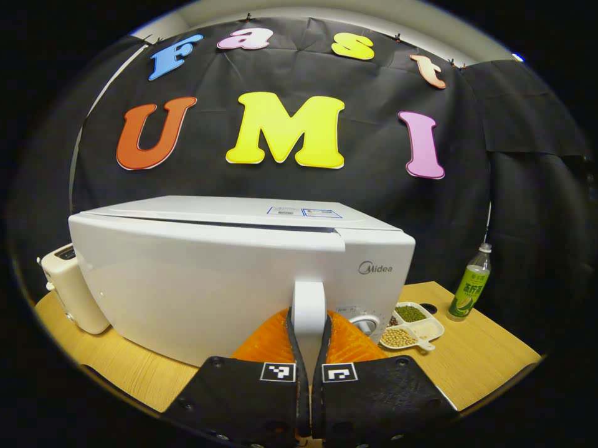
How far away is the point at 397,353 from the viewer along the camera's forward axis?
0.767 feet

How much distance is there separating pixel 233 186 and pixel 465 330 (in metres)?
0.689

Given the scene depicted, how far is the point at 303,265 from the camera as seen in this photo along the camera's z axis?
135 mm

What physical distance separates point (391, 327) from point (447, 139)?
737 millimetres

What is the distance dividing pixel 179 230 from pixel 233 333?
111 millimetres

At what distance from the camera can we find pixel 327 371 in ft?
0.198

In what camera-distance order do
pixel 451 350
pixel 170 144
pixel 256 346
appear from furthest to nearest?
pixel 170 144
pixel 451 350
pixel 256 346

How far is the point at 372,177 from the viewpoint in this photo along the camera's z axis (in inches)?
21.27

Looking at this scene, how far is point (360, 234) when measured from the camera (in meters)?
0.151

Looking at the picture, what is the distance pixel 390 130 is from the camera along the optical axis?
52.6cm

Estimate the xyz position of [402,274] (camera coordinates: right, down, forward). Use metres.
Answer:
(0.090, 0.050, 0.152)

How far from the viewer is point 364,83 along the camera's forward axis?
1.660 feet

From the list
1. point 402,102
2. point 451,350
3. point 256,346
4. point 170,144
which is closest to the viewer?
point 256,346

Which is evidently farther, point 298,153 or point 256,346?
point 298,153

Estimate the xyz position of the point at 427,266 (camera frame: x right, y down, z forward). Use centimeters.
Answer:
(44.6, 16.9, 57.4)

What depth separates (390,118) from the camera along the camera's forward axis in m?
0.525

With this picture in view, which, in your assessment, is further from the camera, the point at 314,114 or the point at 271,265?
the point at 314,114

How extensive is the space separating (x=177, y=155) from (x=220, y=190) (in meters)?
0.189

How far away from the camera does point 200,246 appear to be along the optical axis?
0.416 ft

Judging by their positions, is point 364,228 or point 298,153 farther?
point 298,153

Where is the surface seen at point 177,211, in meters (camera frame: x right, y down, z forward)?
(-0.121, -0.014, 0.172)

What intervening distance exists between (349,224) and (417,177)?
0.521 metres

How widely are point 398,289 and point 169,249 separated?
198 millimetres
